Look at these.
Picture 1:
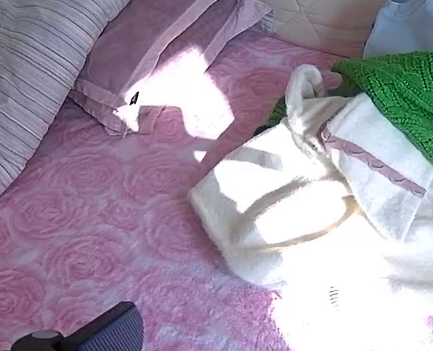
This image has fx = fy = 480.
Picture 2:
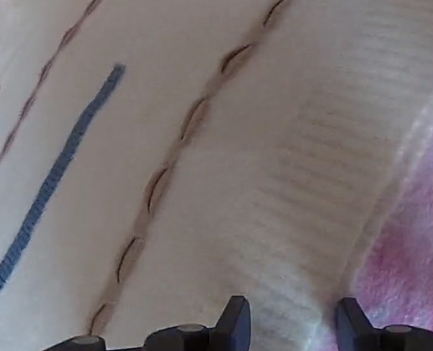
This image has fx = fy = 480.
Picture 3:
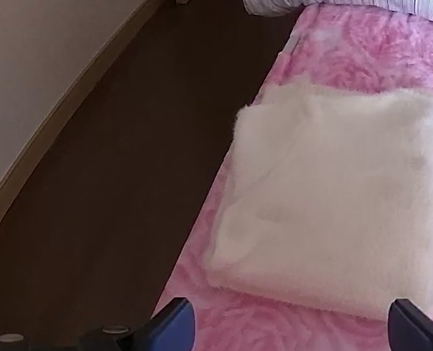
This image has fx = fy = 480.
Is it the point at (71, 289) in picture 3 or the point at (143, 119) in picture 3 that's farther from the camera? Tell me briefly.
I think the point at (143, 119) in picture 3.
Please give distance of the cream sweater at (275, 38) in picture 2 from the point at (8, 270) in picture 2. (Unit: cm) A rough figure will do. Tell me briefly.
Estimated: 22 cm.
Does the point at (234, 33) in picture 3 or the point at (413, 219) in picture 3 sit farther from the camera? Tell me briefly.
The point at (234, 33) in picture 3 is more distant.
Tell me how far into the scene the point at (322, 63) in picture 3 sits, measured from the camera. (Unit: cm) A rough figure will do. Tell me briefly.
66 cm, roughly.
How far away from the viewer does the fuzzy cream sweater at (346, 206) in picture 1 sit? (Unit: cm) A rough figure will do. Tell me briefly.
Around 61 cm.
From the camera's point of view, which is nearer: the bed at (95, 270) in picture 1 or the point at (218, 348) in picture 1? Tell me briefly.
The nearer one is the point at (218, 348) in picture 1.
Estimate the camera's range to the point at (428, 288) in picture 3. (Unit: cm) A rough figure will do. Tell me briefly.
It's roughly 40 cm from the lens.
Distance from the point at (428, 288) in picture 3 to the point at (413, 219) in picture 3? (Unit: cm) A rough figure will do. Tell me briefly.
About 7 cm apart.
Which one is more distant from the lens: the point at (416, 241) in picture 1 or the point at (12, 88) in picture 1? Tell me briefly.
The point at (12, 88) in picture 1 is further.
